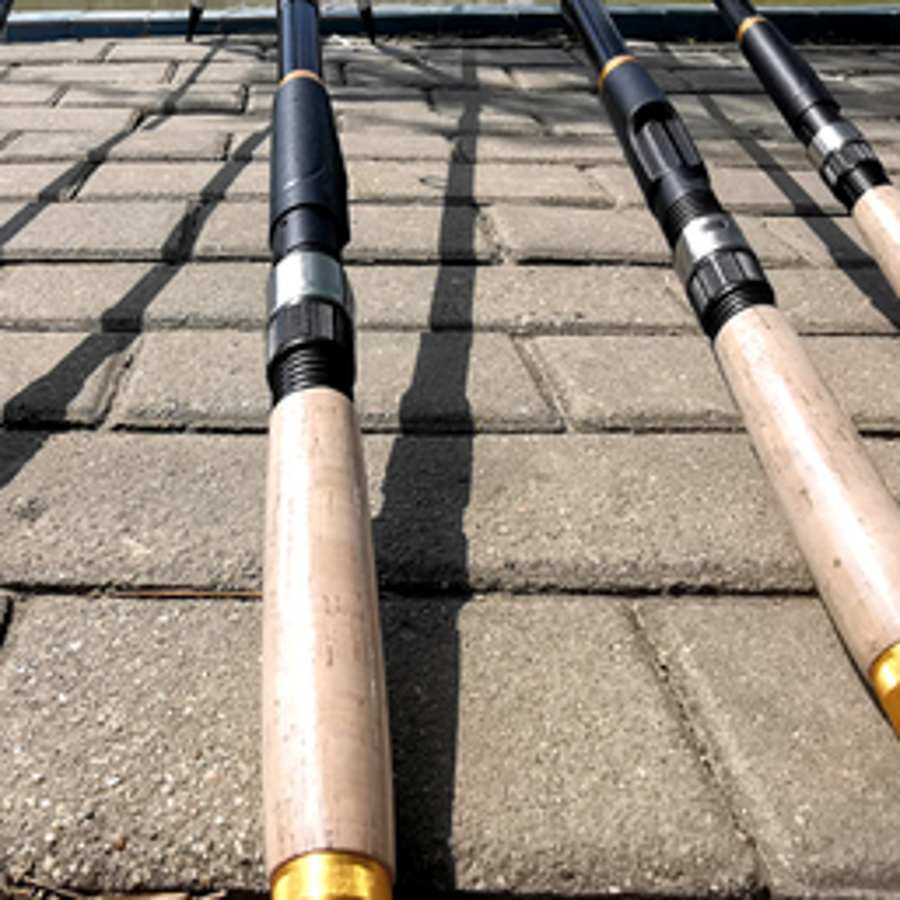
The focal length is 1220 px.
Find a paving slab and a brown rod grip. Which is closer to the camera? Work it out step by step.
Paving slab: pixel (113, 754), depth ≈ 32.7 cm
Brown rod grip: pixel (323, 642), depth ≈ 27.8 cm
Depths: 27.8 < 32.7
Answer: brown rod grip
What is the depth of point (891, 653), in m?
0.307
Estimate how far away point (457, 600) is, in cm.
38.5
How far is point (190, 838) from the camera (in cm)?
30.2
